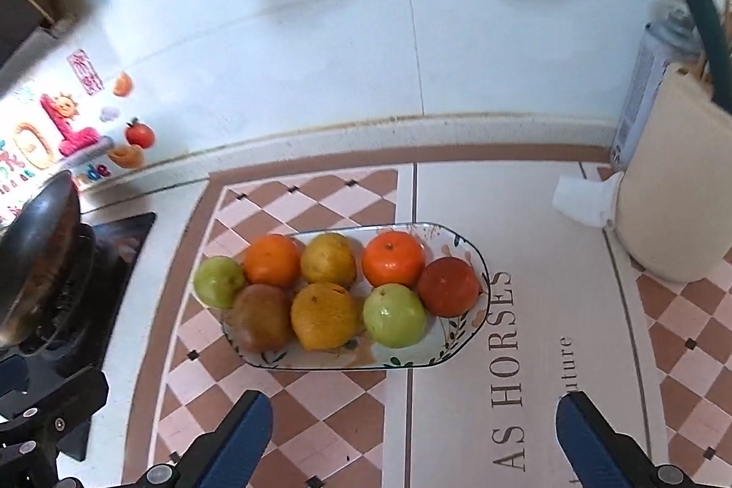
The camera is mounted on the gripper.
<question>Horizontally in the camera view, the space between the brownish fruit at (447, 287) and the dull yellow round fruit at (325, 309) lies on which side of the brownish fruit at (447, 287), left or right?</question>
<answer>left</answer>
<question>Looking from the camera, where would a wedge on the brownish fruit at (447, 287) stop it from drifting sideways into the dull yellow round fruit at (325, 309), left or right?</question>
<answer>left</answer>
